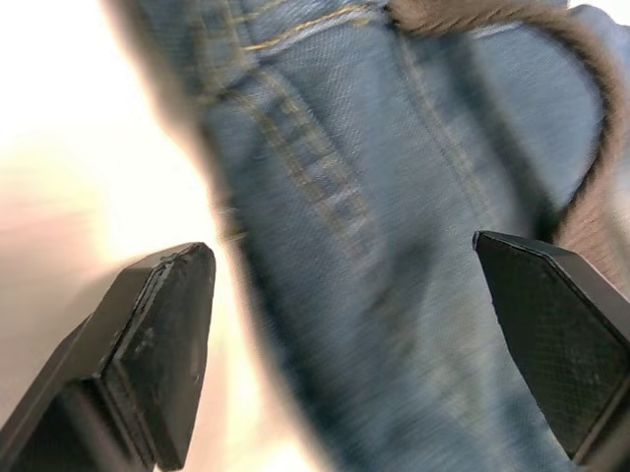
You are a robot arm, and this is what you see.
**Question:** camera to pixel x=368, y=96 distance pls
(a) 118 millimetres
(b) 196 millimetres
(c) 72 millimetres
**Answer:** (a)

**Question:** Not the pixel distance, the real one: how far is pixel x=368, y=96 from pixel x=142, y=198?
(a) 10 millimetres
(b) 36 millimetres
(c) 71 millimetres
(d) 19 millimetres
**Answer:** (c)

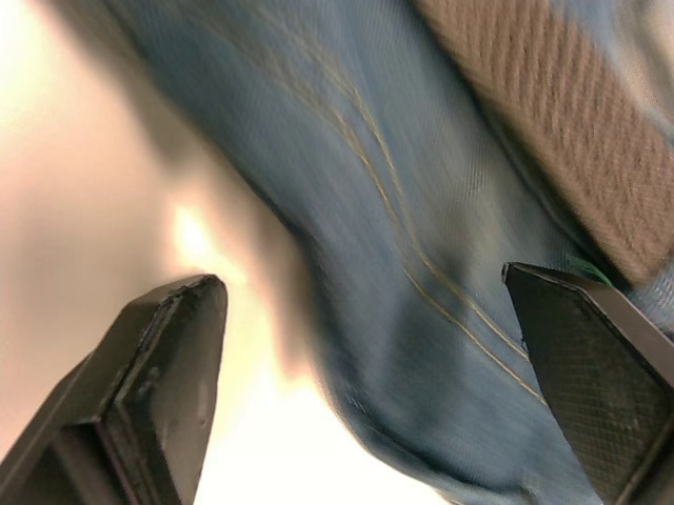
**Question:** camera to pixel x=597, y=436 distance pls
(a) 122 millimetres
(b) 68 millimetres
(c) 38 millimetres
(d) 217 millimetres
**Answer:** (b)

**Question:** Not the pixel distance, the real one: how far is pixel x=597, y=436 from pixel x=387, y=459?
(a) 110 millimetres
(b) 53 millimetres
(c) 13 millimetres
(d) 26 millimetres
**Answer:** (b)

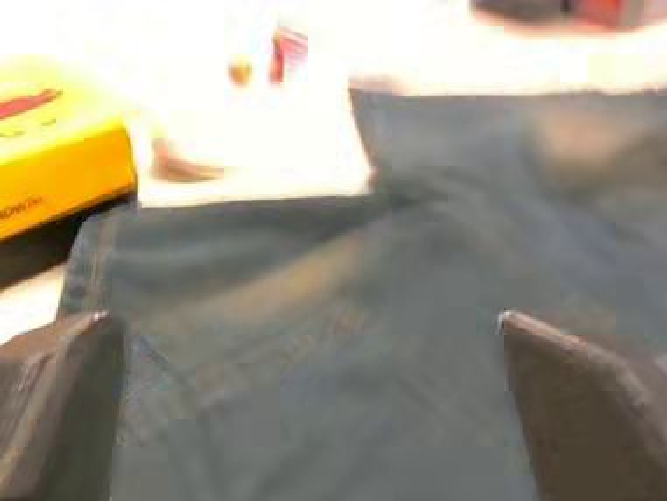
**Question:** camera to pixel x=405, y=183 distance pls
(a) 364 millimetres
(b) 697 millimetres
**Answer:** (a)

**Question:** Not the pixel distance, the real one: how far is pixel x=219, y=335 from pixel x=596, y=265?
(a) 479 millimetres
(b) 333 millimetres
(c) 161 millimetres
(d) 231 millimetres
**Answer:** (c)

